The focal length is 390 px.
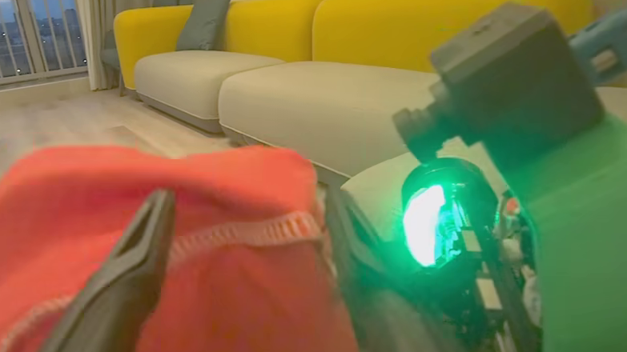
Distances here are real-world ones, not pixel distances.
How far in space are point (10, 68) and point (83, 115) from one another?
1440 millimetres

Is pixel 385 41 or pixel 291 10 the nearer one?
pixel 385 41

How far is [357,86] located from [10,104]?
3.261 metres

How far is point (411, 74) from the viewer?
1513 mm

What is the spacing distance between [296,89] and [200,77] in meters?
0.767

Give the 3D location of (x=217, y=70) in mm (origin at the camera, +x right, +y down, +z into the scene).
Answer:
(-509, -561, 1982)

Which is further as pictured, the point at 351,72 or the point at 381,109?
the point at 351,72

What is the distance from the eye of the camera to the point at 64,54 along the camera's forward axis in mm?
3561

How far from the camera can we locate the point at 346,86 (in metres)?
1.392

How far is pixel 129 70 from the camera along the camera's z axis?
2915mm

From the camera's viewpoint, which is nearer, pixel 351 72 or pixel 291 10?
pixel 351 72

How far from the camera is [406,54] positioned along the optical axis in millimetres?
1756

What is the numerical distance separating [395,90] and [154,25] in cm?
229.6

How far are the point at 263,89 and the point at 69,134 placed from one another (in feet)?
4.603

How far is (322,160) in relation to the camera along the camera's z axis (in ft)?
4.651

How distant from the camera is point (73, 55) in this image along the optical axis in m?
3.622

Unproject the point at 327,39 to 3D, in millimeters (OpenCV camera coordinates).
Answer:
(68, -739, 2093)

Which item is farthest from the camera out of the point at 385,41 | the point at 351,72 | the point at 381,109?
the point at 385,41

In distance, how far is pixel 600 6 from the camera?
1.474 m

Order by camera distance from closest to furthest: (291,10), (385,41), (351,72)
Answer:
(351,72)
(385,41)
(291,10)

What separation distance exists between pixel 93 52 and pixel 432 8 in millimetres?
3154

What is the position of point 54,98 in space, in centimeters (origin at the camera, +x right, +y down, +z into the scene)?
(-237.6, -70.5, 324.5)

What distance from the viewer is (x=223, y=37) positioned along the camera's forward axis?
273.9cm
